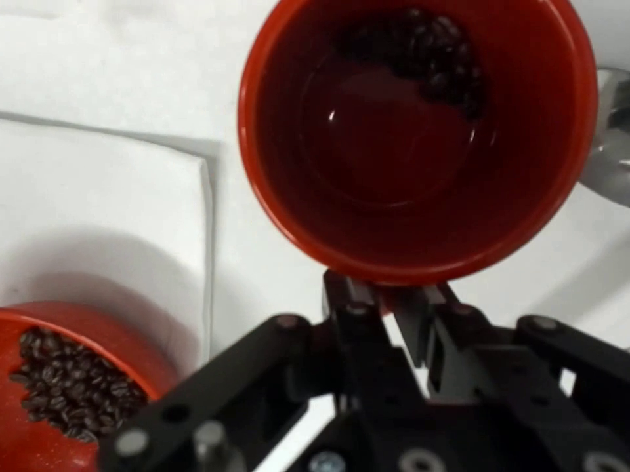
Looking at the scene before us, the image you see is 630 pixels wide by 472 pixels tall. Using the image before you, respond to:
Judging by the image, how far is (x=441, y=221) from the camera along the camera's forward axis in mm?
173

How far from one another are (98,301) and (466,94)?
0.219 metres

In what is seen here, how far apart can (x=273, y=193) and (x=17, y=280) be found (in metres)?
0.216

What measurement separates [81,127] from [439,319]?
0.652 feet

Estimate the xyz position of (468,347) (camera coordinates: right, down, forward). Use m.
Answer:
(0.034, 0.025, 0.108)

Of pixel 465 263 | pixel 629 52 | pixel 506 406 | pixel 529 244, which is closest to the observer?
pixel 506 406

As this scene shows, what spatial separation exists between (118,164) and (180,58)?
0.061 m

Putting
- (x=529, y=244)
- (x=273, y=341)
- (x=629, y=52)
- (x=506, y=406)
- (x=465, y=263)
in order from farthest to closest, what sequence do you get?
(x=529, y=244) > (x=629, y=52) > (x=465, y=263) > (x=273, y=341) > (x=506, y=406)

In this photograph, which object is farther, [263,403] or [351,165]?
[351,165]

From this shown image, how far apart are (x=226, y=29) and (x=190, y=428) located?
0.567ft

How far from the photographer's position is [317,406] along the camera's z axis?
295 millimetres

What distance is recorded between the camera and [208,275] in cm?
25.6

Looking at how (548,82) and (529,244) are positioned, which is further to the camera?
(529,244)

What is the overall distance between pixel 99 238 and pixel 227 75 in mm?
114

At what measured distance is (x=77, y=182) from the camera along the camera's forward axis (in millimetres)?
242

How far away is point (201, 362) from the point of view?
28.0 centimetres

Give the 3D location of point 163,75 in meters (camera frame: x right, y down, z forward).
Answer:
(-0.070, -0.074, 0.217)

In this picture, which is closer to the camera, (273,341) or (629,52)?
(273,341)

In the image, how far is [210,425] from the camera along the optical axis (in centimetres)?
8.8

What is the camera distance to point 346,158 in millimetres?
199

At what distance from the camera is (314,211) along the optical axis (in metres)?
0.163

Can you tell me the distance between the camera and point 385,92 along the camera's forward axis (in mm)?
192

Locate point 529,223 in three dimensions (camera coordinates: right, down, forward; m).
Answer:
(0.060, -0.004, 0.138)
